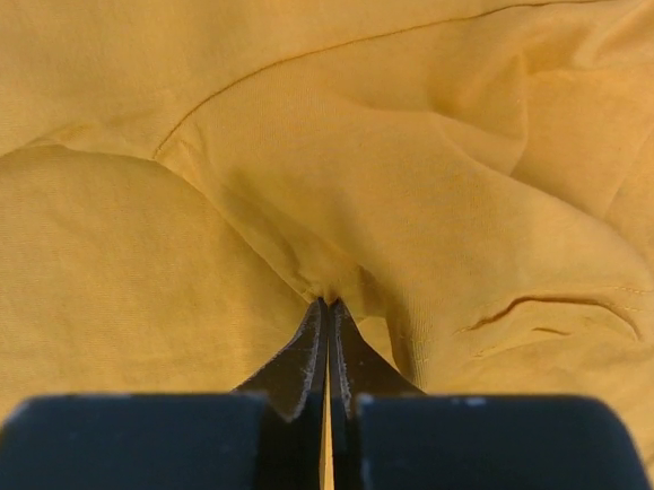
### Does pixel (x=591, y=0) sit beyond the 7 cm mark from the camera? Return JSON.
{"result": true}

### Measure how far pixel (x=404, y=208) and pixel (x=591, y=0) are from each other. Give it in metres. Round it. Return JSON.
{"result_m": 0.09}

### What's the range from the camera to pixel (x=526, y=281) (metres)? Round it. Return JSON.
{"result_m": 0.14}

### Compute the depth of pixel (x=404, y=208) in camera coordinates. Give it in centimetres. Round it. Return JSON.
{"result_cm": 13}

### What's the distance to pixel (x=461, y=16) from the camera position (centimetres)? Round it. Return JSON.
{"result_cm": 14}

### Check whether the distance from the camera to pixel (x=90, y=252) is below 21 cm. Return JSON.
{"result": true}

